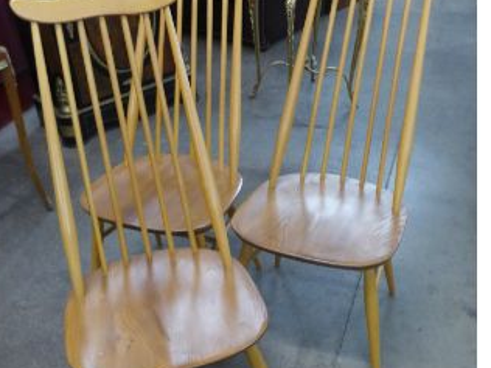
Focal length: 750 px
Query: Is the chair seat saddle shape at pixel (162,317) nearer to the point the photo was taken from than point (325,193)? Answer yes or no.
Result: Yes
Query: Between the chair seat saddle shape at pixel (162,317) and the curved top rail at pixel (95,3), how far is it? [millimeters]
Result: Approximately 634 millimeters
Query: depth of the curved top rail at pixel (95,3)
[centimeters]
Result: Approximately 147.5 centimeters
